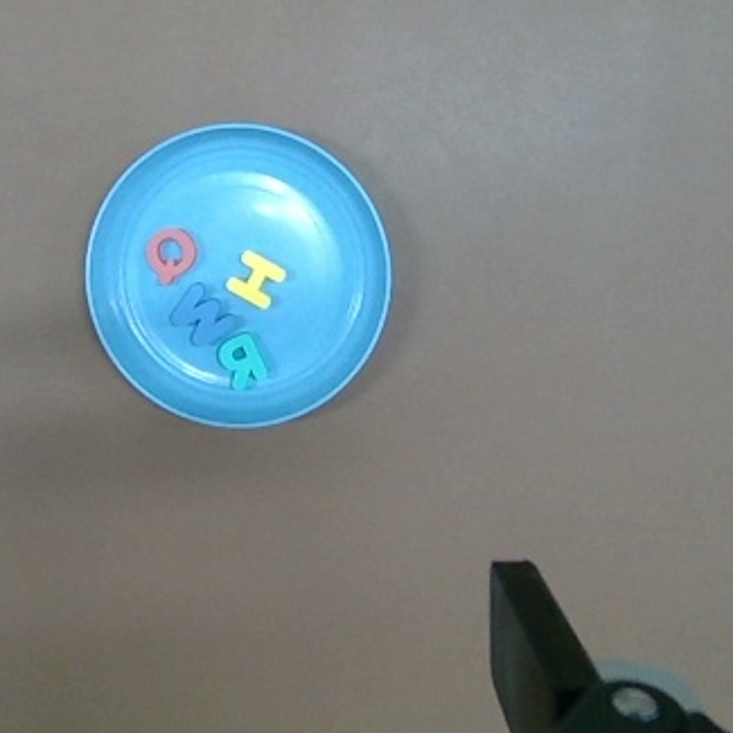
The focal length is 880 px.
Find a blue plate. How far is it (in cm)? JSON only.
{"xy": [240, 276], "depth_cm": 58.2}
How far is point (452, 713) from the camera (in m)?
0.607
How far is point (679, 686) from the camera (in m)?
0.596
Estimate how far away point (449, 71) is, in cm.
57.4
